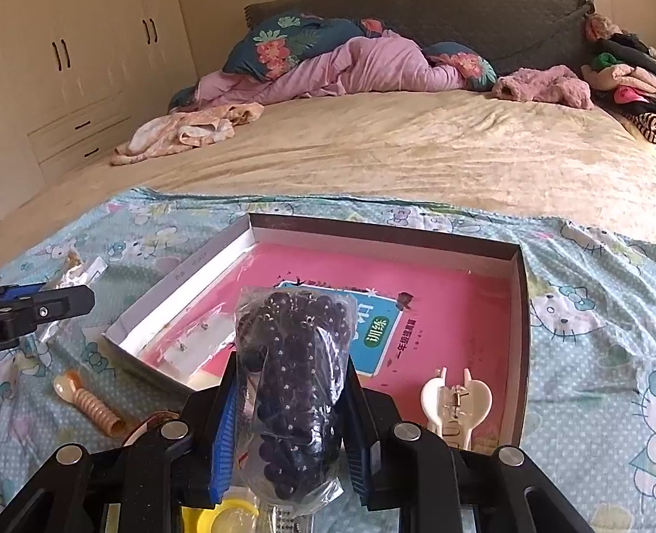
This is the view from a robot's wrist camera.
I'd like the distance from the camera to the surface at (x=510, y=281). 0.301m.
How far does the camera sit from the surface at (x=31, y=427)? 0.206m.
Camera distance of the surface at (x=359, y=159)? 0.634m.
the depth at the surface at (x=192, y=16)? 2.218m.
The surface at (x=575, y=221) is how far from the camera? 0.389m.
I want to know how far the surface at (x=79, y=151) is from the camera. 1.802m.
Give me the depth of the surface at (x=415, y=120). 0.845m.
